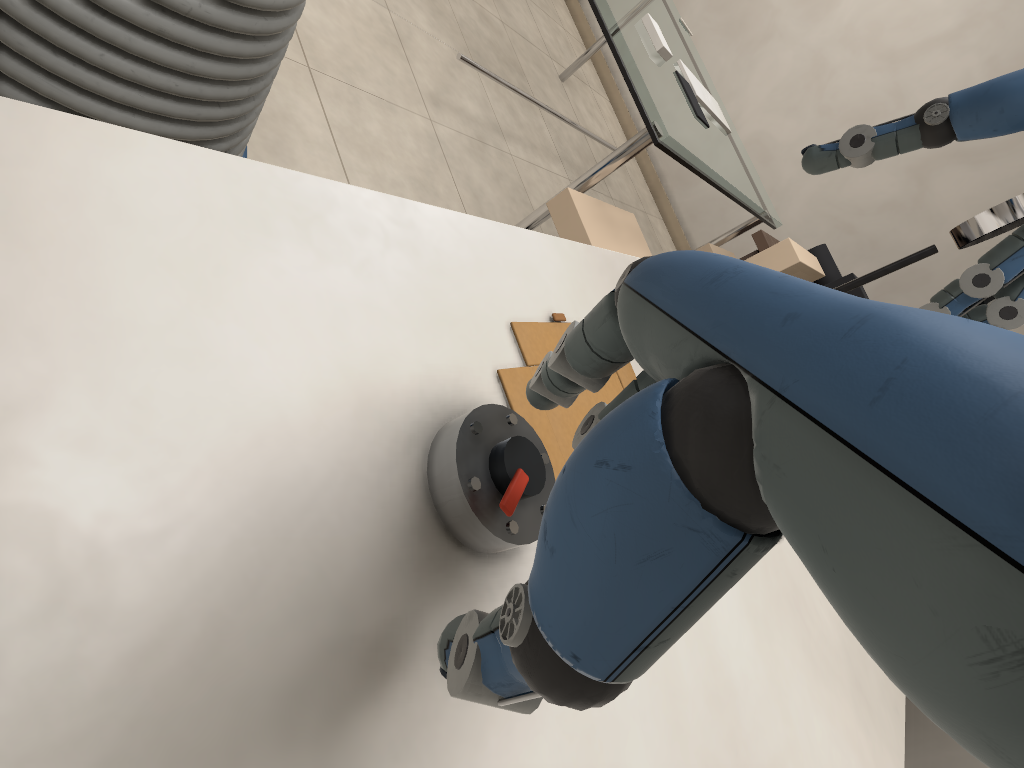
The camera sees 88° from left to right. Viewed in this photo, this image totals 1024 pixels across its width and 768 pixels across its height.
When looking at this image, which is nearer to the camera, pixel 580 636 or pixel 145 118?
pixel 580 636

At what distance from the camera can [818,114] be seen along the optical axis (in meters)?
3.237

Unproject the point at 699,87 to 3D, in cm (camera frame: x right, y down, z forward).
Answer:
(77.7, -122.8, 221.3)

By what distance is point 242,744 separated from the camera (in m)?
0.201

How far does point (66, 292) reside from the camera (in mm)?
215

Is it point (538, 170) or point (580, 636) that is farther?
point (538, 170)

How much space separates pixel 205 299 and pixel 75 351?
0.060 metres

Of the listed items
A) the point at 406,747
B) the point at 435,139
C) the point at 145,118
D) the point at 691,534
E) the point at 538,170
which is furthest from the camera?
the point at 538,170

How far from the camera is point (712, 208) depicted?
364.8 cm

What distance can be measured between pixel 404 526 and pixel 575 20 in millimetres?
4783

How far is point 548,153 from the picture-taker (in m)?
2.701

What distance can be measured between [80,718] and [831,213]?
387.7cm

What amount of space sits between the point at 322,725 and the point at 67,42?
71.8cm

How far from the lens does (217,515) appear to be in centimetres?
22.5

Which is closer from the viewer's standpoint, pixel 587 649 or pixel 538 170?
pixel 587 649

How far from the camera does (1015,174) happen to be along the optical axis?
274.9 cm

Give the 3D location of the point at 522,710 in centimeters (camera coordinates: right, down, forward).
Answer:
(0.4, 11.5, 18.7)

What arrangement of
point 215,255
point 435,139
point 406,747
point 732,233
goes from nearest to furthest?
point 406,747 < point 215,255 < point 435,139 < point 732,233

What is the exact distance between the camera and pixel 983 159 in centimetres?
281.6

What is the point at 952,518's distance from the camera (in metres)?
0.067

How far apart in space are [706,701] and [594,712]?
159 mm

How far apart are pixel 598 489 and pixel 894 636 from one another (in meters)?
0.059

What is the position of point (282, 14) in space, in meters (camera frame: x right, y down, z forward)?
(-0.286, -0.460, 0.666)
